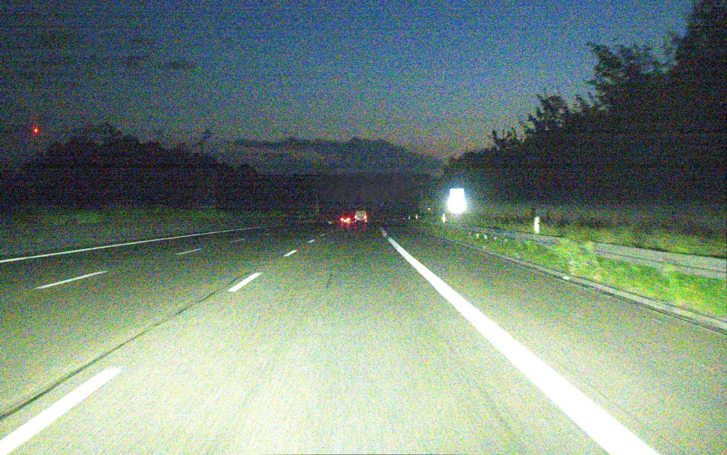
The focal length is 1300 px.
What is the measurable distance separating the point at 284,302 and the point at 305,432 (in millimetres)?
11604

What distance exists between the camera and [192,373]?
38.5ft

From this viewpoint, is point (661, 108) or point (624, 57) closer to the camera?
point (661, 108)

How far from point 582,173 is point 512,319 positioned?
3104 centimetres

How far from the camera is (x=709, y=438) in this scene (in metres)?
8.77

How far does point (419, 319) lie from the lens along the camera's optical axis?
1759cm

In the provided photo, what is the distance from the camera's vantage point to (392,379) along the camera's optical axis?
11.6 metres

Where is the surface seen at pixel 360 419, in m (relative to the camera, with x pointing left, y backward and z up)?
(0.00, -9.41, -1.42)

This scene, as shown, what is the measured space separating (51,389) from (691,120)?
2401 cm

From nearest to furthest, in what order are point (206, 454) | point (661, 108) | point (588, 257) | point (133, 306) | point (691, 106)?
1. point (206, 454)
2. point (133, 306)
3. point (588, 257)
4. point (691, 106)
5. point (661, 108)

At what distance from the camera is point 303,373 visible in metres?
11.8

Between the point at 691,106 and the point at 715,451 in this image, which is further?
the point at 691,106

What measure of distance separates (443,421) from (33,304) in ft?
36.7

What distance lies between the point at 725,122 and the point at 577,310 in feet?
35.6

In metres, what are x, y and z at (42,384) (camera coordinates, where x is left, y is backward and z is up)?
(2.66, -10.82, -1.34)

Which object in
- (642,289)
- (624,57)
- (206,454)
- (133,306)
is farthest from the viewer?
(624,57)

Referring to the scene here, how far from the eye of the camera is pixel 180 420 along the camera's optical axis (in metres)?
9.24

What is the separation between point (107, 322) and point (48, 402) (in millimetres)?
6702

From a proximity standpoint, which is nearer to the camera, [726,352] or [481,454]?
[481,454]

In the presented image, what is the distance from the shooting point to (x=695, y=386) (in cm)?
1137

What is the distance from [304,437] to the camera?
337 inches

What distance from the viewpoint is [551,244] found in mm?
37455

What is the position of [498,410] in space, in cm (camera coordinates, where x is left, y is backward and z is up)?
(-105, -987, -142)
